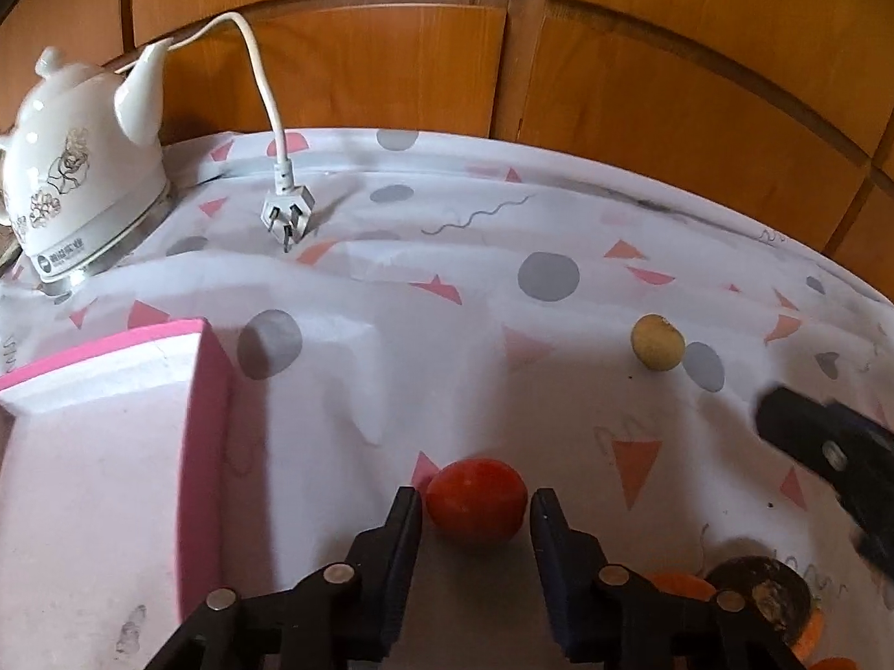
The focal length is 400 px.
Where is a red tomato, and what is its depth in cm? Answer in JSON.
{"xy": [475, 501], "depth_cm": 11.0}
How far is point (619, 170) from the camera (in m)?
0.26
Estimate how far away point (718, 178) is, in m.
0.27
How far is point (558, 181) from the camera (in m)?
0.27
